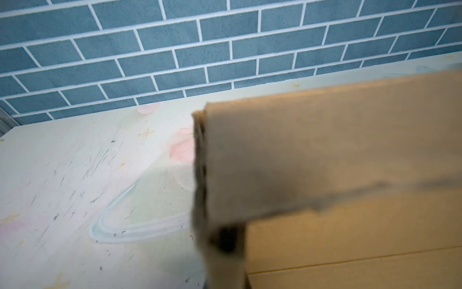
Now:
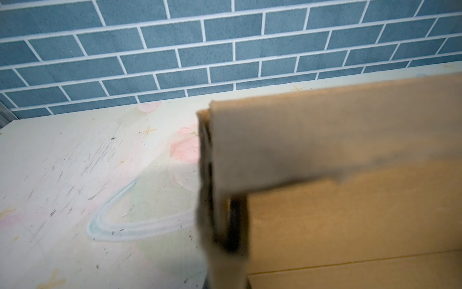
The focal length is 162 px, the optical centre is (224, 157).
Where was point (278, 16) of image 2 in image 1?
[274, 13]
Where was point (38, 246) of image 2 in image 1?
[42, 250]
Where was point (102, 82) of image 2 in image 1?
[101, 85]
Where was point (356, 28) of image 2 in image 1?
[353, 21]
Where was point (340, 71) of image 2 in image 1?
[338, 66]
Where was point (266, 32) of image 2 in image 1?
[262, 30]
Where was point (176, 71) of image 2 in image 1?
[173, 71]
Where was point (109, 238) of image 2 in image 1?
[111, 240]
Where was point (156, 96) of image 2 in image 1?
[155, 98]
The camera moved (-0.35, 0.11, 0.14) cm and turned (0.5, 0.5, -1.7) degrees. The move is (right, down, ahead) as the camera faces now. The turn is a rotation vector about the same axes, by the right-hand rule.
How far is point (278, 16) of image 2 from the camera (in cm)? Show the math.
Same point in image 1: (274, 13)
Lens distortion: small, but non-square pixels can throw off triangulation
Depth ~ 33.8 cm
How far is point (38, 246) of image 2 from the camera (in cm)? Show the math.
Same point in image 1: (42, 250)
Lens distortion: small, but non-square pixels can throw off triangulation
Depth ~ 17.1 cm
